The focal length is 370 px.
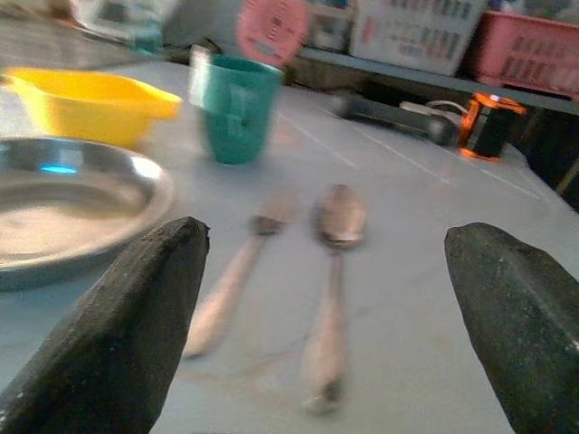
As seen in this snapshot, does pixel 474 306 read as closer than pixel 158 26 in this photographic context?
Yes

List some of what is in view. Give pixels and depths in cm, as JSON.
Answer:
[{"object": "fork", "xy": [231, 272], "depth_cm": 23.8}]

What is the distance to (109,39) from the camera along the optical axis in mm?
948

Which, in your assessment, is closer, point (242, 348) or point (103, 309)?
point (103, 309)

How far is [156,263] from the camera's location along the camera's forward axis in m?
0.07

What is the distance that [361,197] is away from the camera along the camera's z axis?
1.217 ft

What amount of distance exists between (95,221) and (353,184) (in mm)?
250

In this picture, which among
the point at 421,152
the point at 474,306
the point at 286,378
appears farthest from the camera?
the point at 421,152

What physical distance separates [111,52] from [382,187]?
730mm

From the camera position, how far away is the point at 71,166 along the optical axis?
0.969 feet

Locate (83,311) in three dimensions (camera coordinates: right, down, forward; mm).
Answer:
(-34, 17, 61)

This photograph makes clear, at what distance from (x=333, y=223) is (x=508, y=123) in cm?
41.5

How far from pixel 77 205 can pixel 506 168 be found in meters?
0.58

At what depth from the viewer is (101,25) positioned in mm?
931

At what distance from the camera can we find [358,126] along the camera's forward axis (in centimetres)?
61.1

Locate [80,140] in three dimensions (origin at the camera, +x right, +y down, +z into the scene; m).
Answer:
(-0.169, -0.057, 0.297)

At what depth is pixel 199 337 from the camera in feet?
0.62

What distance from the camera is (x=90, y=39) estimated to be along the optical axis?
0.93 m
